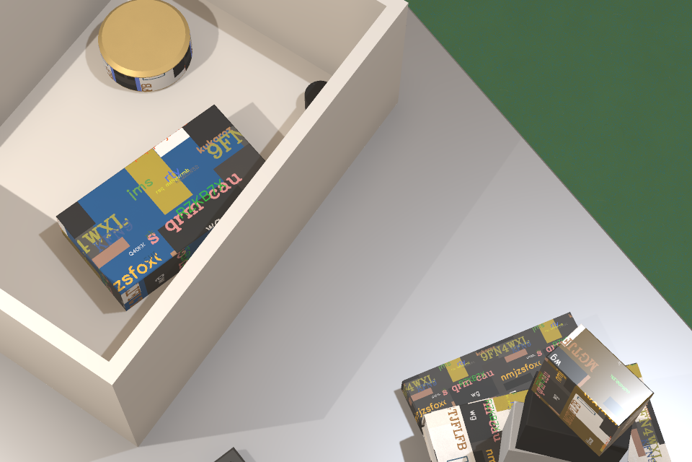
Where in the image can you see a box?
(161, 206)

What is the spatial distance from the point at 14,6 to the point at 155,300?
27.9 centimetres

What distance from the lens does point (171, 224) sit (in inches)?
49.72

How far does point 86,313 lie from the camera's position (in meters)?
1.271

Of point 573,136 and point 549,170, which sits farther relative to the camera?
point 573,136

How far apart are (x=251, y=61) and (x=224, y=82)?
0.034 meters

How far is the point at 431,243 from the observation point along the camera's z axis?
1.307 meters

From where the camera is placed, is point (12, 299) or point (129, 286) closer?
point (12, 299)

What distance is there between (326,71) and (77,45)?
23.7cm

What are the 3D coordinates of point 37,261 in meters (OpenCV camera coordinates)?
(-0.272, 0.027, 1.290)

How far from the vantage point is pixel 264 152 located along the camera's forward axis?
133.7cm

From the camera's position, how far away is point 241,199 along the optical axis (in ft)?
3.720

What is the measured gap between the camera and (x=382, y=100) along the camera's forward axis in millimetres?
1311

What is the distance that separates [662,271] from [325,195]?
993 millimetres

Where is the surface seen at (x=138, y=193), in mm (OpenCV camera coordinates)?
(-181, -33, 1274)

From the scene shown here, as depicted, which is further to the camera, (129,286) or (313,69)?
(313,69)

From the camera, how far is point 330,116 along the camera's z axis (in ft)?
3.906

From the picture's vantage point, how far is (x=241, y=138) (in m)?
1.298
